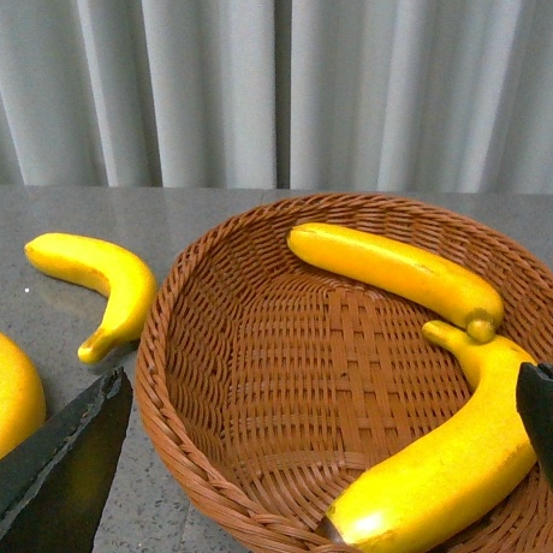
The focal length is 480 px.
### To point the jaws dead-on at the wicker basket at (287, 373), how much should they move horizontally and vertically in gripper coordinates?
right by 0.3 centimetres and down by 15.0 centimetres

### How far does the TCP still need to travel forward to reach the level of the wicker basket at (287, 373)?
16.7 centimetres

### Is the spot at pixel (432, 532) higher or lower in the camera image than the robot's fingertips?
lower

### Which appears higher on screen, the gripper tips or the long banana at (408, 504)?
the gripper tips

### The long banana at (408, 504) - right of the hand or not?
yes

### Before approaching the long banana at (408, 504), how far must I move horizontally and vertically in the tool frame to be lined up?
right by 4.9 centimetres and down by 11.5 centimetres

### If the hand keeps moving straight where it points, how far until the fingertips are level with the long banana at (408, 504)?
4.8 centimetres

